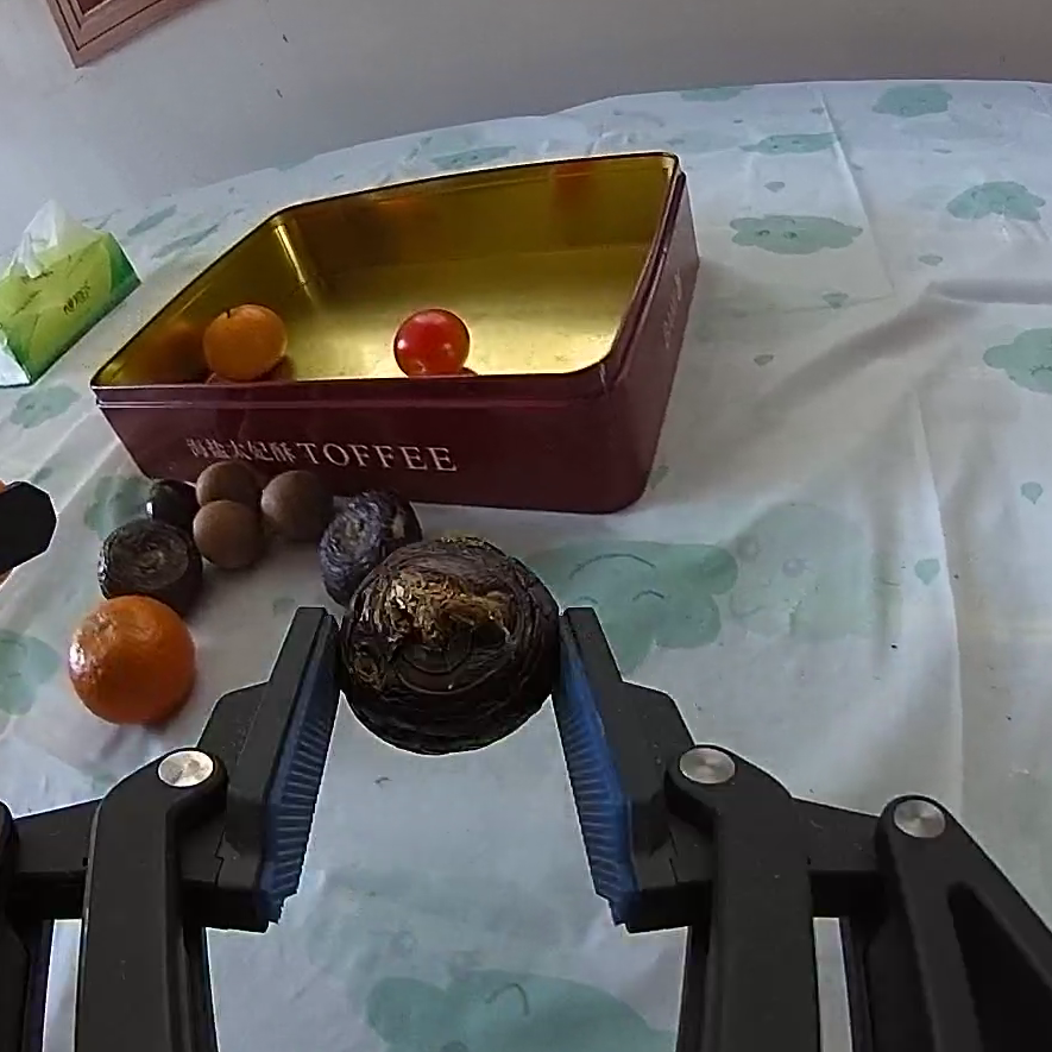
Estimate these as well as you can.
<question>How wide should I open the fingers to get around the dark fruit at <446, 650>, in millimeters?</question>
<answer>34 millimeters.</answer>
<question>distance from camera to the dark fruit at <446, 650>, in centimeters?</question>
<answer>10.8 centimeters.</answer>
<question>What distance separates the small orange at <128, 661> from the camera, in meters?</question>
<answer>0.194 meters.</answer>
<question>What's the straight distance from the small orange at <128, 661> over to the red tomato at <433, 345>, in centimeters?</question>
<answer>16.4 centimeters.</answer>
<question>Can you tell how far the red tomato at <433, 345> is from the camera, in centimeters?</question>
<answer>28.8 centimeters.</answer>
